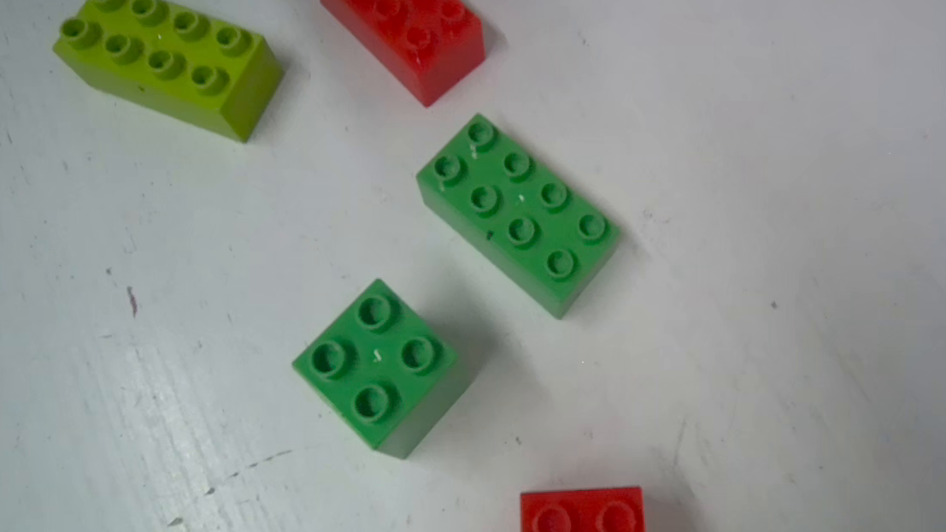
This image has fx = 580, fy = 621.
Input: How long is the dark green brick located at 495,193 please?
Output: About 2.5 inches.
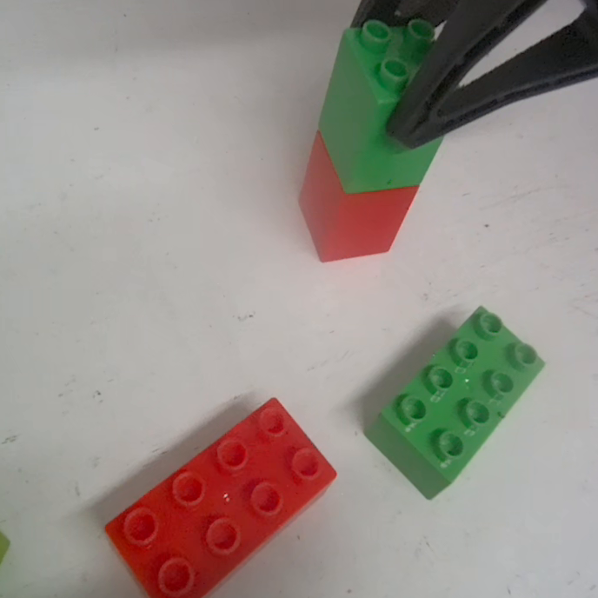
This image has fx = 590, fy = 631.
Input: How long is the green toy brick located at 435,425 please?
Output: About 2.5 inches.
